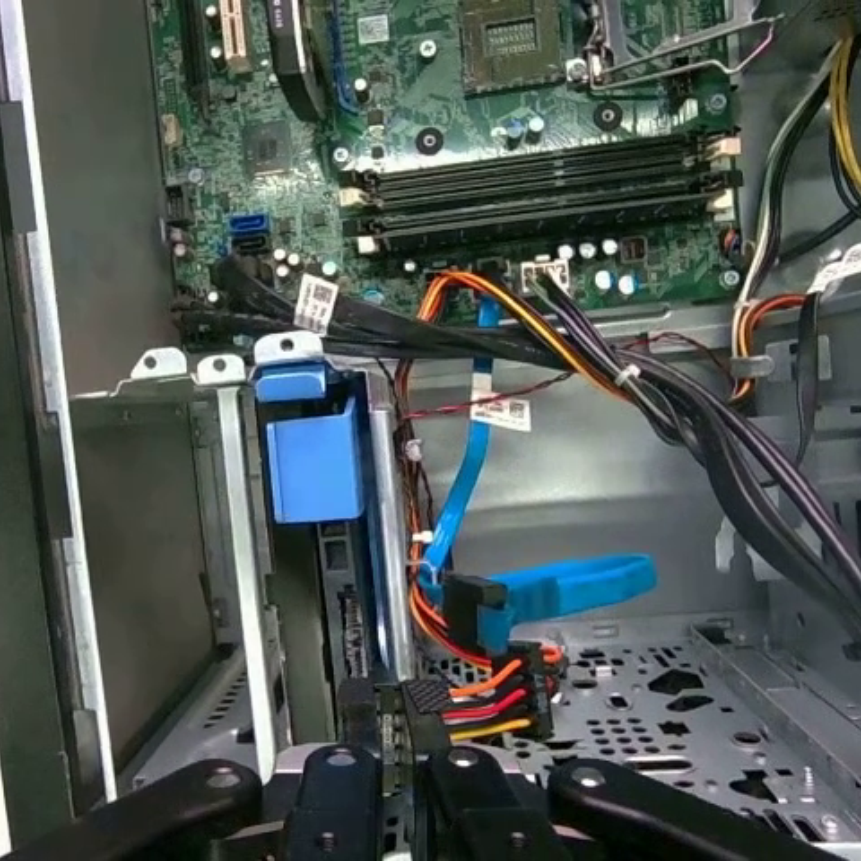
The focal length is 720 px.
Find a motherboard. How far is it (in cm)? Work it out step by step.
Pixel: (366, 144)
Edges: (164, 156), (736, 156)
Apparent span = 736 - 164 = 572 px
Physical span: about 24.4 cm
Depth = focal length * physical span / apparent span = 720 * 24.4 / 572 = 30.7 cm
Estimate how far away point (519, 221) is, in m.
0.283
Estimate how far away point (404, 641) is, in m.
0.193
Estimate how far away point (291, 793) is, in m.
0.108
